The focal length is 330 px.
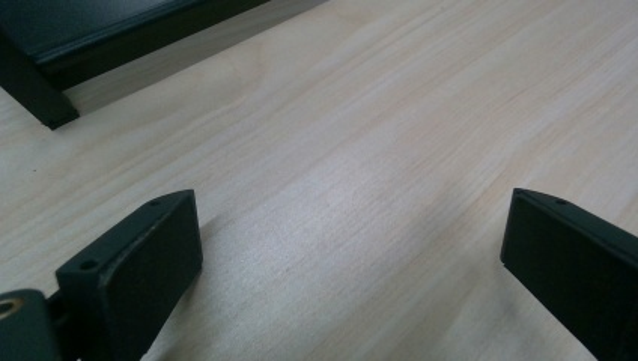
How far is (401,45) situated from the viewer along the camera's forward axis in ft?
0.58

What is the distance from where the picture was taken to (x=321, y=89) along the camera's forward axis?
158 millimetres

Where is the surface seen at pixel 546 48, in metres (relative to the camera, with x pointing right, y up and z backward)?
(0.132, 0.077, -0.188)

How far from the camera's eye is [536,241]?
0.08 meters

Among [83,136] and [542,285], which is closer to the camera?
[542,285]

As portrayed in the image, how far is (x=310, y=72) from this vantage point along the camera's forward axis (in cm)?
16.2

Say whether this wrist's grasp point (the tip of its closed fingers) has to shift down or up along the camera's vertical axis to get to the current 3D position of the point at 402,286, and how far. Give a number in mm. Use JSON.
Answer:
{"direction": "down", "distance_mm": 30}

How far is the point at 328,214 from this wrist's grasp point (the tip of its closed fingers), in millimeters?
16

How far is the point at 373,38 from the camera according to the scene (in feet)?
0.59

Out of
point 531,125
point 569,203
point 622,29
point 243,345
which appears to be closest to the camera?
point 569,203

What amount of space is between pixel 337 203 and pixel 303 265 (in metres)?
0.03

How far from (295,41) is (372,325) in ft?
0.46

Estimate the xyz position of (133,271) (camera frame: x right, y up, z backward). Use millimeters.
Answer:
(-37, -18, -64)

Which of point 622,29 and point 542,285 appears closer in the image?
point 542,285

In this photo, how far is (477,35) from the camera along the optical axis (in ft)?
0.62

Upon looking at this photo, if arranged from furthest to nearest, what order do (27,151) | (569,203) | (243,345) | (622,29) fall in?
(622,29) → (27,151) → (243,345) → (569,203)

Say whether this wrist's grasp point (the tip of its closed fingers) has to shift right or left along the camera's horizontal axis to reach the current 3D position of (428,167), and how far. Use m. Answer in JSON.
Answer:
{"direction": "right", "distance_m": 0.037}

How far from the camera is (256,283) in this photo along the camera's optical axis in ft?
0.37

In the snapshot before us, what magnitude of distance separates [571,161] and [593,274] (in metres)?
0.10

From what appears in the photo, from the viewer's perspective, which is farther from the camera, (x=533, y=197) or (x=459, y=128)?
(x=459, y=128)

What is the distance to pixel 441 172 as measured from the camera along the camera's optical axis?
0.461 ft

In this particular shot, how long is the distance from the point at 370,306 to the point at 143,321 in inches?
2.81

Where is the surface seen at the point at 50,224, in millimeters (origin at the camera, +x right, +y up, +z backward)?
(-96, -16, -116)

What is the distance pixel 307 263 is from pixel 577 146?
0.14 meters

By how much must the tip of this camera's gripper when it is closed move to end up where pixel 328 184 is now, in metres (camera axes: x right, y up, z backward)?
(-0.006, 0.006, -0.020)

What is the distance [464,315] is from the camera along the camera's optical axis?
0.11m

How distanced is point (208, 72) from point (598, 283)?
0.525 feet
